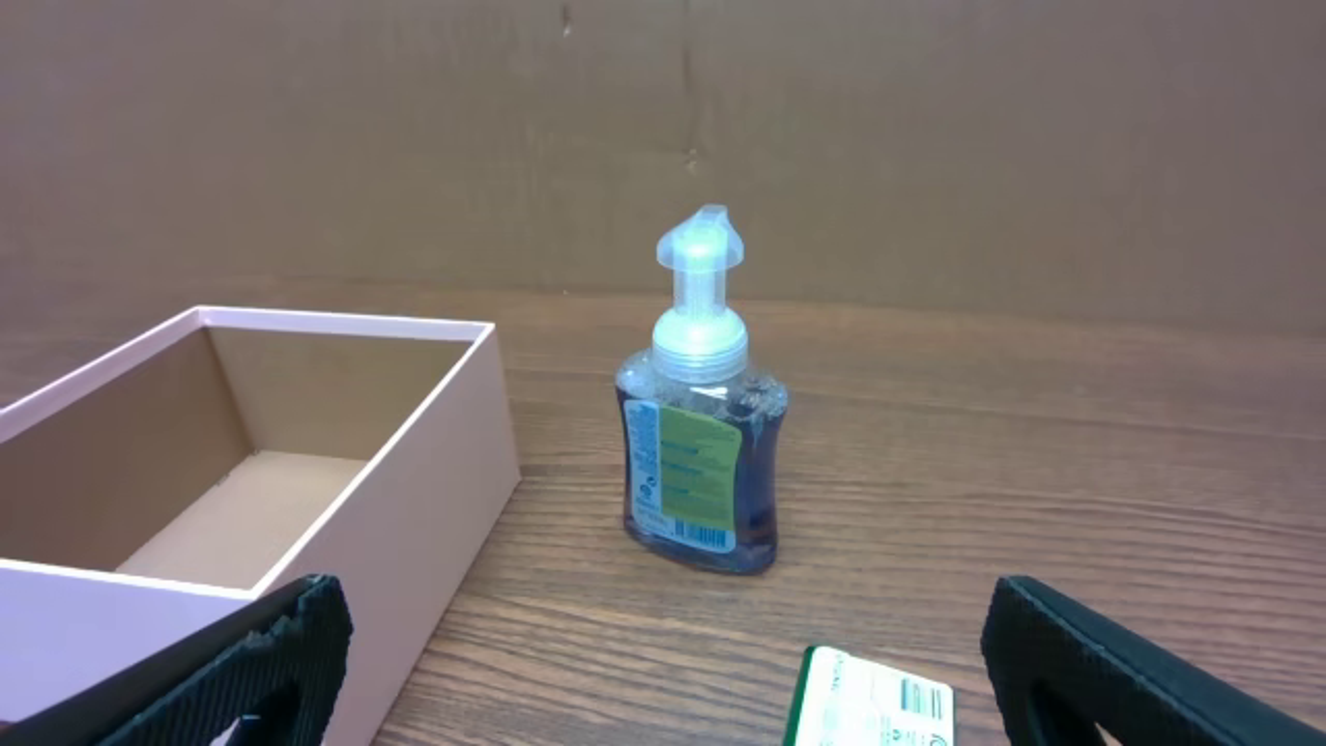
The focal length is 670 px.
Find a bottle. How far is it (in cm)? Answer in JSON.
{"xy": [701, 403], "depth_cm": 29.2}
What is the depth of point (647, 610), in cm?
31.7
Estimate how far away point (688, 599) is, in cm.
32.3
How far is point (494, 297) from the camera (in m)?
0.651
